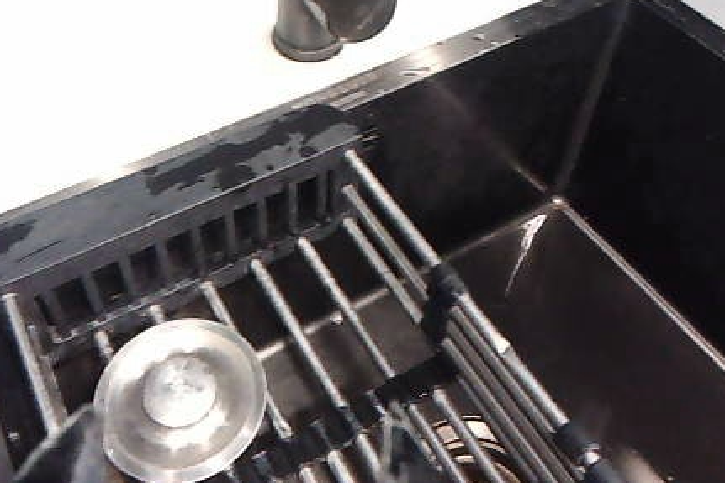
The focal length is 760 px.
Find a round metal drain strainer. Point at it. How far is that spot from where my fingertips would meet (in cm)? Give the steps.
Where the fingertips would meet: pixel (242, 437), depth ≈ 9.5 cm
Round metal drain strainer: pixel (180, 394), depth ≈ 37.9 cm
Forward = object depth - fingertip depth = 37.9 - 9.5 = 28.4 cm
Right of the fingertips ≈ -5.8 cm
Down from the fingertips ≈ 9.2 cm
Distance = sqrt(forward^2 + right^2 + down^2) = sqrt(28.4^2 + (-5.8)^2 + 9.2^2) = 30.4 cm
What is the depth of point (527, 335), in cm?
57.4
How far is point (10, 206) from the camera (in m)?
0.40
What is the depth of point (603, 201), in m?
0.61
